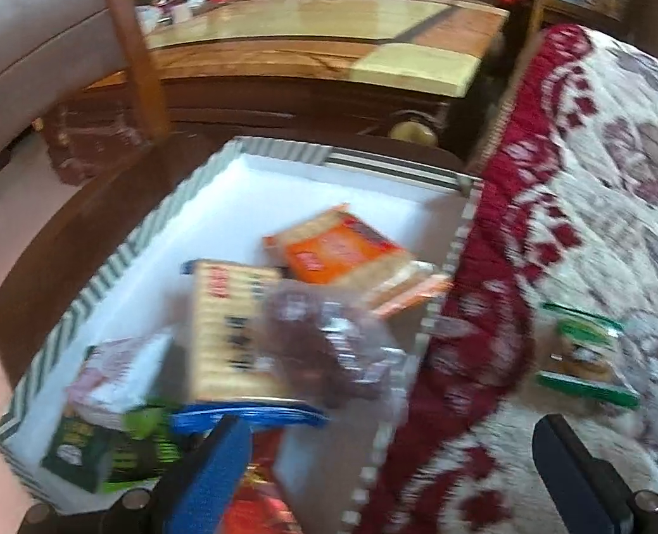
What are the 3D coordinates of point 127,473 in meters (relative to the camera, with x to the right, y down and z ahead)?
(-0.108, 0.100, 0.159)

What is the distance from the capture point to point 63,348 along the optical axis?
223 mm

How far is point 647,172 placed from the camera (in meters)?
0.353

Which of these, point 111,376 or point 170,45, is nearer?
point 111,376

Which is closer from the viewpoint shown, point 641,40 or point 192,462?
point 192,462

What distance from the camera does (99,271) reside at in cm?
24.5

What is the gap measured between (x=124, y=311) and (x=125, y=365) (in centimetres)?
8.9

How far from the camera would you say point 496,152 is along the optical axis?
0.405 m

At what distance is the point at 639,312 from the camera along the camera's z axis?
0.229 meters

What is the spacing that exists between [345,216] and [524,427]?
179 mm

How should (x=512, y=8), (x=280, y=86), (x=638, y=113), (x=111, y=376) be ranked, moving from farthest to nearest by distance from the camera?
1. (x=512, y=8)
2. (x=280, y=86)
3. (x=638, y=113)
4. (x=111, y=376)

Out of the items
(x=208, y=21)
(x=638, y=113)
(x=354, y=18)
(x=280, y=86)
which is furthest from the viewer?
(x=208, y=21)

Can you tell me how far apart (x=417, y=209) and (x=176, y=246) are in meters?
0.196

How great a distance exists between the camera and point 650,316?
0.224m

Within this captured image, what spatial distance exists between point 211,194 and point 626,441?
37.0 centimetres

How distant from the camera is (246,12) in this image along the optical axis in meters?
0.995

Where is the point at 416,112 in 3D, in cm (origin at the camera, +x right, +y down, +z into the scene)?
(12.7, -24.2, 55.8)

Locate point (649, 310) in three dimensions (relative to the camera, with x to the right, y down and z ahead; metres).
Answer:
(0.252, 0.027, 0.230)

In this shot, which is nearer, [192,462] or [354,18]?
[192,462]

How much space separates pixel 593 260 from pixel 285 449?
0.274 meters

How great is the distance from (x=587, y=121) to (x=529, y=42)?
1.053 m

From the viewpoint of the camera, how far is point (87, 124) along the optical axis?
3.109 ft

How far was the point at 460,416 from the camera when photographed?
0.668ft
